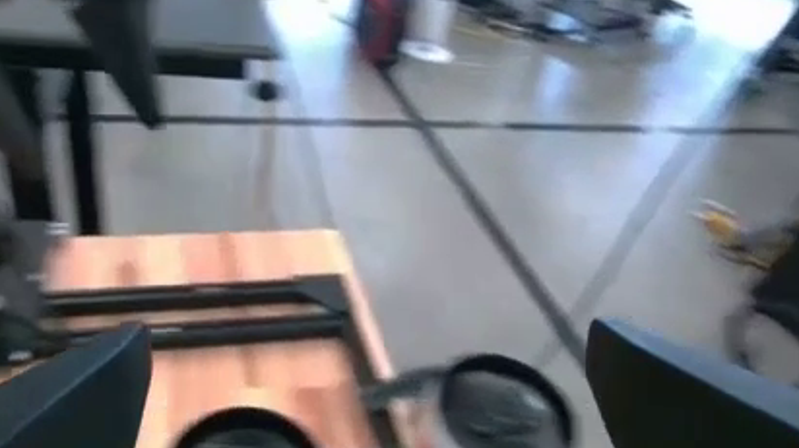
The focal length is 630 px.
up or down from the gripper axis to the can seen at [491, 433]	down
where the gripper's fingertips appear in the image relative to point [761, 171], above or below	below
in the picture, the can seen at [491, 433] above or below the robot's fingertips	below
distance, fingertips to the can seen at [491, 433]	14.2 cm
